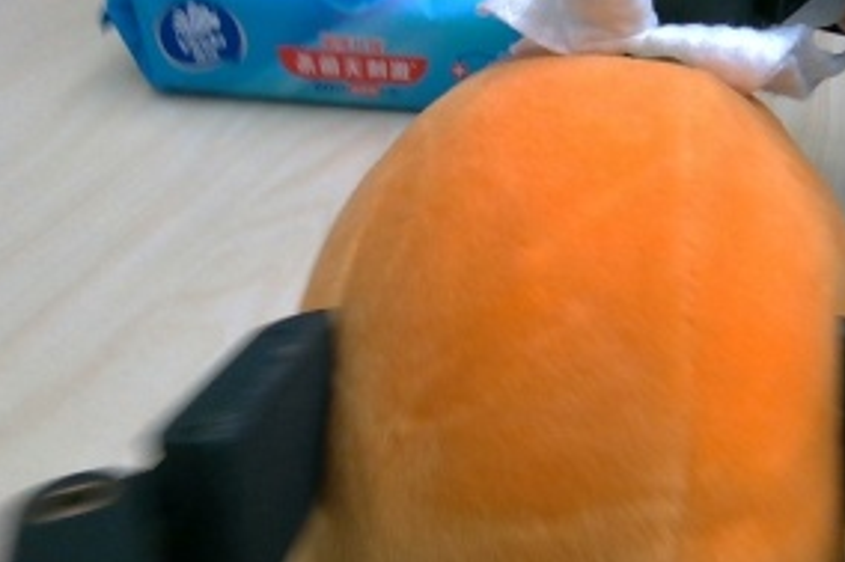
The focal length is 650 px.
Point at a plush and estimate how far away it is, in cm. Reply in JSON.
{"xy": [587, 272], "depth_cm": 7.4}
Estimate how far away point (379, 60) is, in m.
0.269
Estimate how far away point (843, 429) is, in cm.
8.5
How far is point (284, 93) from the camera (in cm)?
28.2
